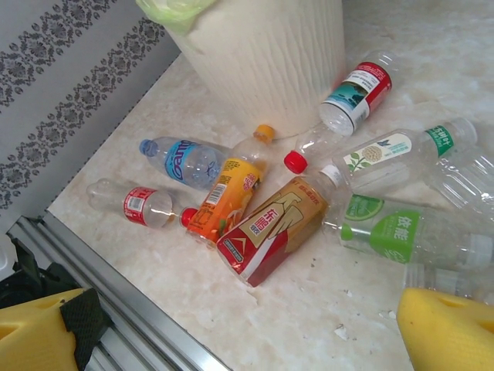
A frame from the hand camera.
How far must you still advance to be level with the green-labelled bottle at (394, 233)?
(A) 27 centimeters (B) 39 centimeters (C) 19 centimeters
C
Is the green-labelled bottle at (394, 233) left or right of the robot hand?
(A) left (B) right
B
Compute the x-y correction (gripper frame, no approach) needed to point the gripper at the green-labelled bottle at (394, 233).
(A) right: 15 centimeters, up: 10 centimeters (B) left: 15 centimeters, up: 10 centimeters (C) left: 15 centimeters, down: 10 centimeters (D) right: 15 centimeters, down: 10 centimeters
D
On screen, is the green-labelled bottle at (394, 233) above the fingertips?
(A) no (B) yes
B
